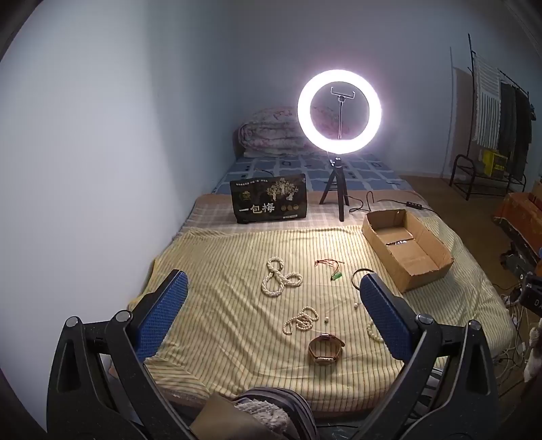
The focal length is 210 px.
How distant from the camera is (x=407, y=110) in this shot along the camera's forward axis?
154.1cm

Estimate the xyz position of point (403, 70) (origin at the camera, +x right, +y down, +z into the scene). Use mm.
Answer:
(1251, -1368, 1327)

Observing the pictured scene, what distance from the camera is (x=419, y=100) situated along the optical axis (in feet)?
4.777

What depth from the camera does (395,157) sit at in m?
1.816

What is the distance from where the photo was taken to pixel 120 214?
1.285 feet

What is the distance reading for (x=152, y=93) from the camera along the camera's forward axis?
0.462m

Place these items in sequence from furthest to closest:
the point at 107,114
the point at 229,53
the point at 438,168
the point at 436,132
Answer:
the point at 438,168 → the point at 436,132 → the point at 229,53 → the point at 107,114

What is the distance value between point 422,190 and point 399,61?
127.1cm

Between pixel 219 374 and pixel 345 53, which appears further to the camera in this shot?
pixel 345 53

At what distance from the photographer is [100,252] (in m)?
0.322

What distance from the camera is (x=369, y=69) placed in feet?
4.595

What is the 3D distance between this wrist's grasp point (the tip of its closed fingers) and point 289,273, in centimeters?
36.7

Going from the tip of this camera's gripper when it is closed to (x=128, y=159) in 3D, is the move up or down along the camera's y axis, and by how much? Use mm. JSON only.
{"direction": "up", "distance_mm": 169}

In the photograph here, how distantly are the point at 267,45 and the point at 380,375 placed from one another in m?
2.094

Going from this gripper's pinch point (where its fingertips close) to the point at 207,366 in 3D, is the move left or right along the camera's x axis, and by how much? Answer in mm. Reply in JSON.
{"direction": "left", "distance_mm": 116}

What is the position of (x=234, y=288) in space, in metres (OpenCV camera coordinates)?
(-0.085, 0.169, 0.449)

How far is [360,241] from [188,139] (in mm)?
703

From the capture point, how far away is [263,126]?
4.210 ft

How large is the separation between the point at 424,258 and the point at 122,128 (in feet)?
2.773

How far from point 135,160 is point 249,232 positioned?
1.292 ft

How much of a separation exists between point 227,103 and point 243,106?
580 mm

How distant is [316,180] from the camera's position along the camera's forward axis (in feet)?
3.298

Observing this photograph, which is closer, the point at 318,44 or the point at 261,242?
the point at 261,242

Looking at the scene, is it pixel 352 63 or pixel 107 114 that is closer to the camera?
pixel 107 114

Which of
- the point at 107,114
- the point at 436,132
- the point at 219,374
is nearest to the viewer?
the point at 219,374

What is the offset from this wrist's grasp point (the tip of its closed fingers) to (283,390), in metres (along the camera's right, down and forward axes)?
(0.015, 0.194, 0.068)

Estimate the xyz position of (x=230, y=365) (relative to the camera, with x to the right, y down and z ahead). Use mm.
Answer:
(-72, 267, 294)
